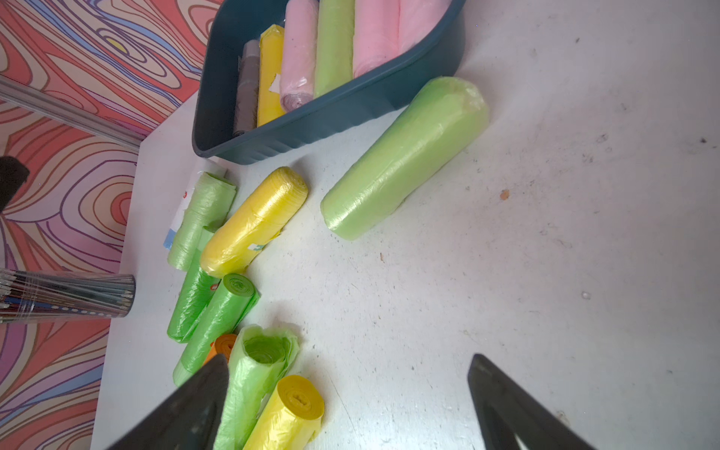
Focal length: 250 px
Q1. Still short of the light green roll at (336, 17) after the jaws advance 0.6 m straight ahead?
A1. Nope

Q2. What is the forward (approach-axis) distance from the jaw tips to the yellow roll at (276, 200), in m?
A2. 0.200 m

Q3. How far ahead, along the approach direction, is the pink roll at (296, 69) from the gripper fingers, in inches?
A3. 10.4 in

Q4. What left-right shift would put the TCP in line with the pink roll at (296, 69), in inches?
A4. 2.4 in left

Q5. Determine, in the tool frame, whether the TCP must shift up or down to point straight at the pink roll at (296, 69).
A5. Up

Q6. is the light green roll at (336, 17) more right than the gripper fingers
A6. Nope

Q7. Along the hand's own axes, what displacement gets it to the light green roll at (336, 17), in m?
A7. 0.015 m left, 0.153 m up and 0.275 m forward

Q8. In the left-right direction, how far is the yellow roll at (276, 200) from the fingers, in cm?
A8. 8.2 cm left

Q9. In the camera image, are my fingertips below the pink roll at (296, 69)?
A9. Yep

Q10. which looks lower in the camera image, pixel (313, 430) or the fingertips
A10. Pixel (313, 430)

